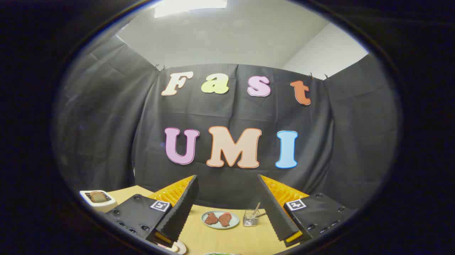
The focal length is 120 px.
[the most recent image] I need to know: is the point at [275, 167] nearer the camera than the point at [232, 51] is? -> yes
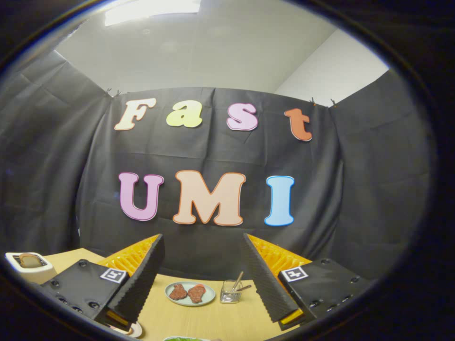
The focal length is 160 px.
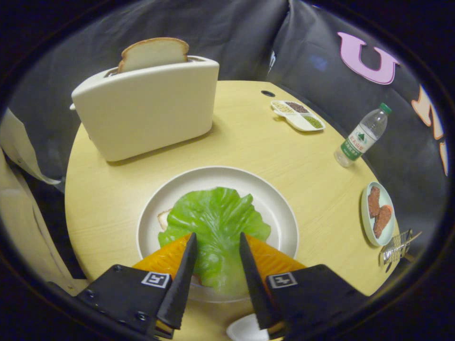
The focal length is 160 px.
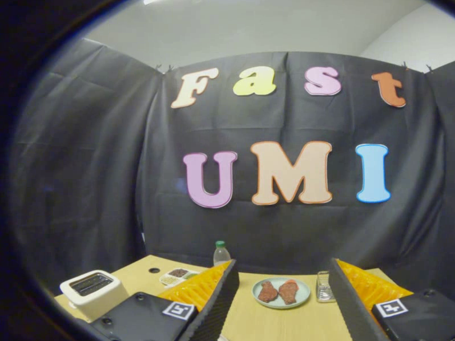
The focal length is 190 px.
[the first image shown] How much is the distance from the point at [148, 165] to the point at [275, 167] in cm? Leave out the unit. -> 97.2
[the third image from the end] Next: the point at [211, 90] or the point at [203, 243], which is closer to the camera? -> point at [203, 243]
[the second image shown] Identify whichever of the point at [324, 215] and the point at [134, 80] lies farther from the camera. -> point at [134, 80]
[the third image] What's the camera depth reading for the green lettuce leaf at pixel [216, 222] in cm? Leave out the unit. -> 14.9
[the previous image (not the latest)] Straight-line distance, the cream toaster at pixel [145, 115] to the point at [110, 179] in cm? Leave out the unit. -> 14.0
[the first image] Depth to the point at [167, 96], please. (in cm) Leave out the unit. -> 85.5
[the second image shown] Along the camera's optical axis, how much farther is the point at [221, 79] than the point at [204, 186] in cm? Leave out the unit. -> 126.1
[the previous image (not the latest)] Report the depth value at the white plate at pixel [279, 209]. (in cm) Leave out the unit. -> 20.4
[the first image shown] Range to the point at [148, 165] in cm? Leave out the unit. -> 74.2
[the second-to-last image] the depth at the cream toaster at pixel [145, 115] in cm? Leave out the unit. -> 17.7
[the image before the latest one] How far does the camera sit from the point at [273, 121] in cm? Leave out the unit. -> 37.5
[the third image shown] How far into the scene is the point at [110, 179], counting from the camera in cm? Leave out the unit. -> 21.1
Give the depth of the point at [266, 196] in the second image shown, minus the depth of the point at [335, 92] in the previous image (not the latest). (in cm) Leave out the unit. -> 32.8
